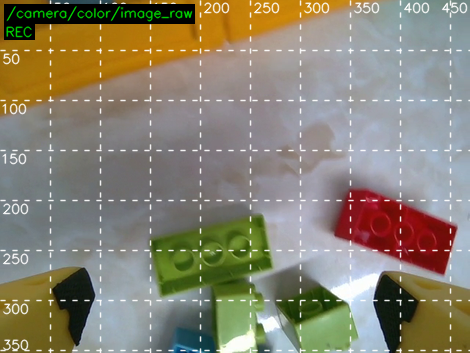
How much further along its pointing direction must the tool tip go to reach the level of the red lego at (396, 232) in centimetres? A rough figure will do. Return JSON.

{"answer_cm": 7}

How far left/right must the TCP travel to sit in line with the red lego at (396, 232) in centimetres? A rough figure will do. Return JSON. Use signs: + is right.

{"right_cm": 10}

